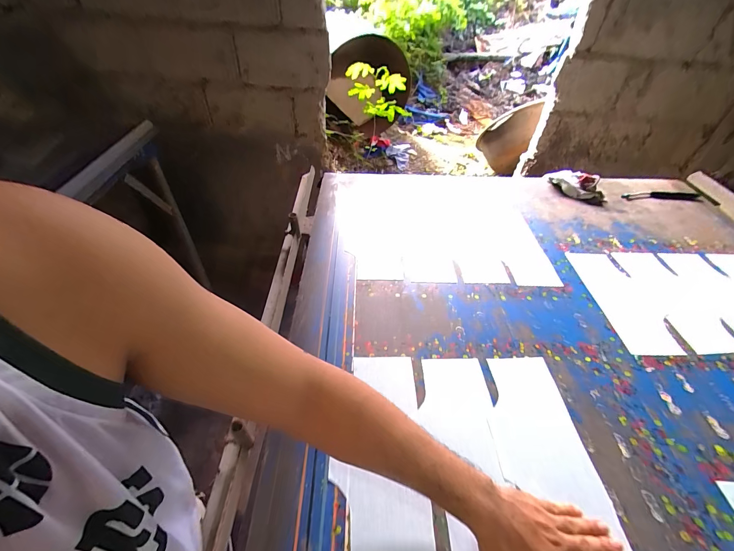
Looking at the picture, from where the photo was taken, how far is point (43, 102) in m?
1.373

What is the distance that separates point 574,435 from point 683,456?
15.5cm

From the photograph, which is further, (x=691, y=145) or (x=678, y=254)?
(x=691, y=145)

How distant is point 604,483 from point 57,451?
0.603m

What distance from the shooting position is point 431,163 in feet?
7.223

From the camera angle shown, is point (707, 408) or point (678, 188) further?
point (678, 188)

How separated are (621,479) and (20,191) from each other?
0.709 m

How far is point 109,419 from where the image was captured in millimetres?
208

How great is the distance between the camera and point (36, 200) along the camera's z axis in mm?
193

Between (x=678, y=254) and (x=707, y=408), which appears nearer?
(x=707, y=408)

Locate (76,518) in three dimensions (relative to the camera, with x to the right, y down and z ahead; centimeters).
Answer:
(-16.8, 14.0, 18.7)

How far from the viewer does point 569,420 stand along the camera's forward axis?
20.25 inches

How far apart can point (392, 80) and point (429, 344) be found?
5.026ft

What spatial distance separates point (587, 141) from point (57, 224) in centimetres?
202.3

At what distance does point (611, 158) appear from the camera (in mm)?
1663

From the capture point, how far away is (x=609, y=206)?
1002 millimetres

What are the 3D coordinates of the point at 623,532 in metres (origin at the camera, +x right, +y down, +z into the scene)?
(0.324, 0.325, 0.410)

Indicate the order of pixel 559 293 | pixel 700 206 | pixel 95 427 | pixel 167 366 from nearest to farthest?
1. pixel 95 427
2. pixel 167 366
3. pixel 559 293
4. pixel 700 206

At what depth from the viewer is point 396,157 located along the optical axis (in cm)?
210.6

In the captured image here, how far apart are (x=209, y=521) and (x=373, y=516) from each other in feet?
0.702

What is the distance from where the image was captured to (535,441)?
1.592 feet

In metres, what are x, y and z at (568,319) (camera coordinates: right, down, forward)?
(0.406, 0.089, 0.654)

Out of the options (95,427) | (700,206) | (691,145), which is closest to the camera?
(95,427)
